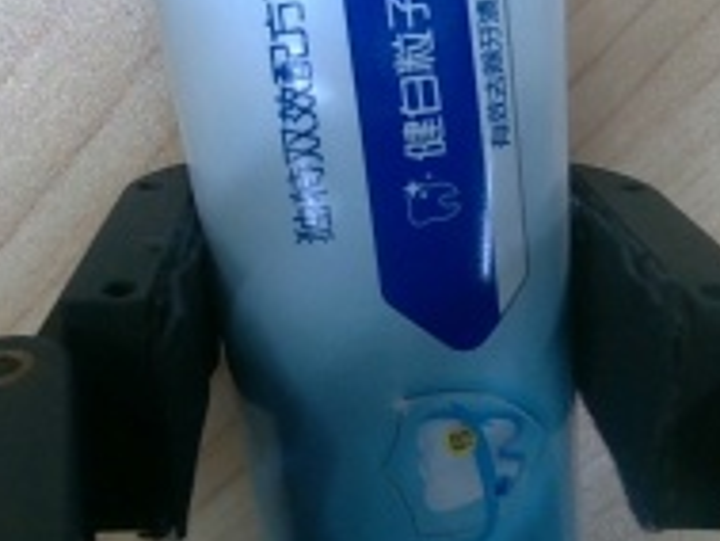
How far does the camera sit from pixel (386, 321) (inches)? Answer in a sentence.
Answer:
The depth of pixel (386, 321) is 2.9 in.
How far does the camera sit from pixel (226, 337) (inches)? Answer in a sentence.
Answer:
The depth of pixel (226, 337) is 3.3 in.
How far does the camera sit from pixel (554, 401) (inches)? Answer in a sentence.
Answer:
The depth of pixel (554, 401) is 3.1 in.
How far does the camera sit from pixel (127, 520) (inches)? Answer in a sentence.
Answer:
The depth of pixel (127, 520) is 3.1 in.
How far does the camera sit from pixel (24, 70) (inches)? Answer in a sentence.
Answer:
The depth of pixel (24, 70) is 3.9 in.
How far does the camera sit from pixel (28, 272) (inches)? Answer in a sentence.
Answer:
The depth of pixel (28, 272) is 4.2 in.
